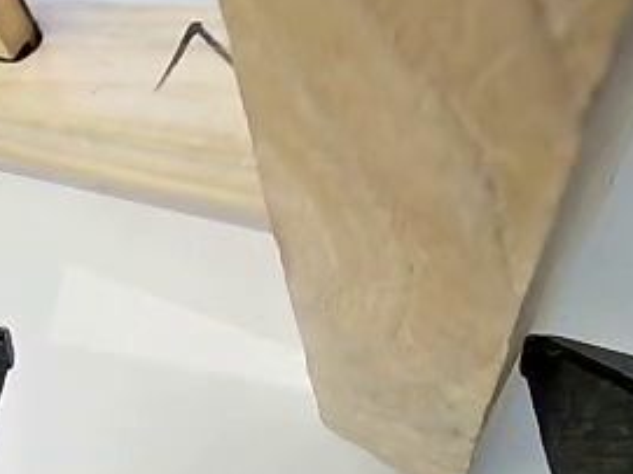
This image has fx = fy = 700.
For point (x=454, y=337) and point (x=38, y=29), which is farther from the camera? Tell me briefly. Point (x=38, y=29) is further away.
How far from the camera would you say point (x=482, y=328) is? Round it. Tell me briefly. Close to 8 cm.
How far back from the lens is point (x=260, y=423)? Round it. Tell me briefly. It's roughly 13 cm from the lens.
